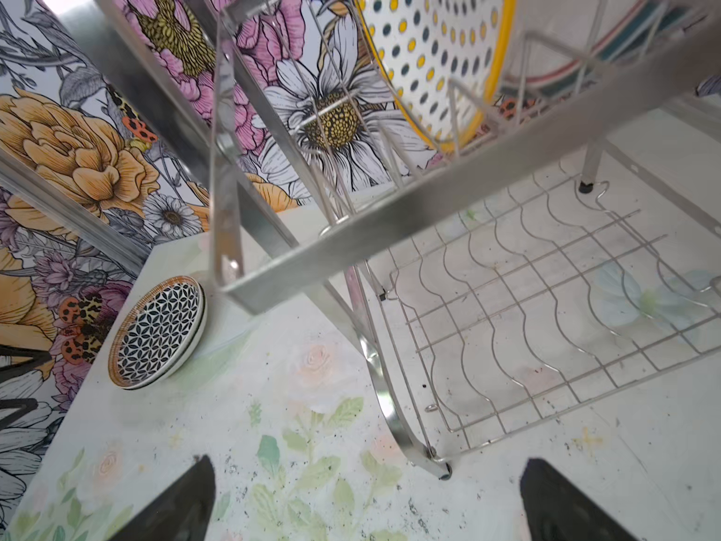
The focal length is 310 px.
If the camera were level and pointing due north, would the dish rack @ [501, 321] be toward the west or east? east
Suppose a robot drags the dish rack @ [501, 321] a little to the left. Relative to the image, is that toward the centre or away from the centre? toward the centre
